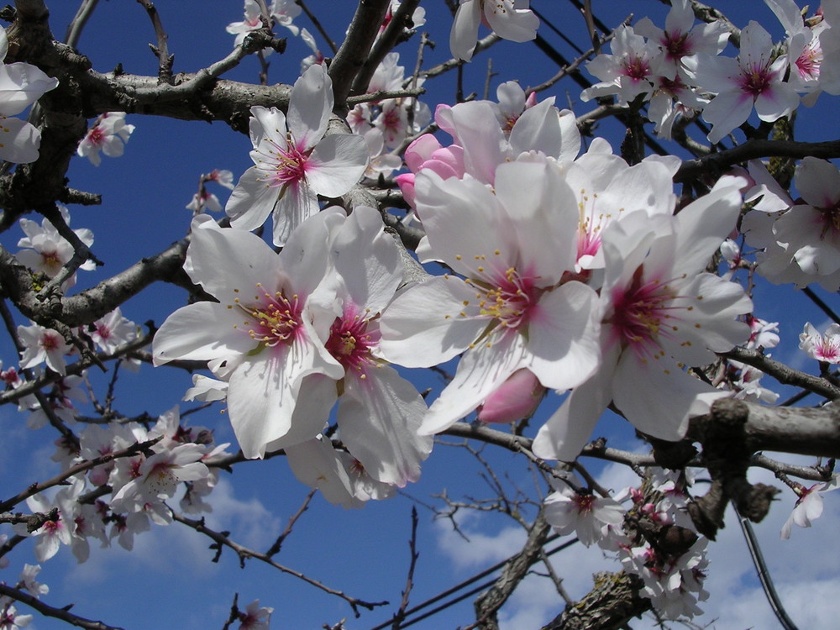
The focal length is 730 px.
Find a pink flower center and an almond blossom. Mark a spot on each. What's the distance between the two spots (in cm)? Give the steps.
Pink flower center: at (643, 314), depth ≈ 11.1 cm
Almond blossom: at (657, 323), depth ≈ 11.1 cm
Gap in the image plane ≈ 0.2 cm
Depth gap = 11.1 - 11.1 = 0.0 cm
Total distance = sqrt(gap in the image plane^2 + depth gap^2) = sqrt(0.2^2 + 0.0^2) = 0.2 cm
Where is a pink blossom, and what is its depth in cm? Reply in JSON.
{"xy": [295, 160], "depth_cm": 17.2}
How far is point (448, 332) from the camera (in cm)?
12.0
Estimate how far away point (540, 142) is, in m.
0.126
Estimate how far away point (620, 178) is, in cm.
11.6
